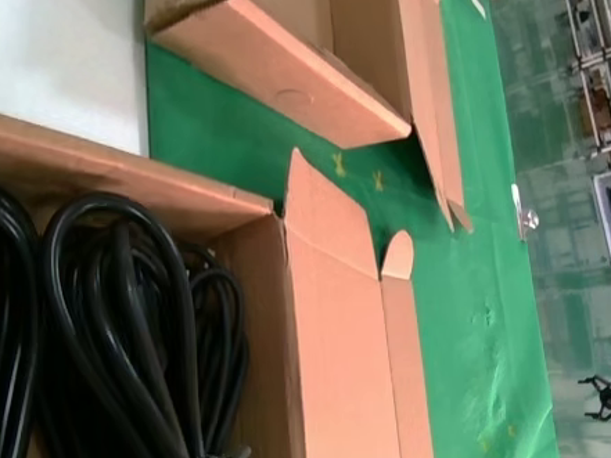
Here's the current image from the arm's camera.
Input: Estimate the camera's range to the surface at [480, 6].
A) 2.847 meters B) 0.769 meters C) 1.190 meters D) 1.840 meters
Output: B
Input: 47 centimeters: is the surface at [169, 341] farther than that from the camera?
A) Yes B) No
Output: B
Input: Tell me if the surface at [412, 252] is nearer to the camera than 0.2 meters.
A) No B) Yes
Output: A
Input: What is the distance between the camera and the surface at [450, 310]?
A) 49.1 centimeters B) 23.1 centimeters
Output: A
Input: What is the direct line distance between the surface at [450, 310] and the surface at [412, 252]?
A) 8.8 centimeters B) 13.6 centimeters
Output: A
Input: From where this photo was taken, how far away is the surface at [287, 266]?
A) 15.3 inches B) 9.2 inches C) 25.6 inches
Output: B
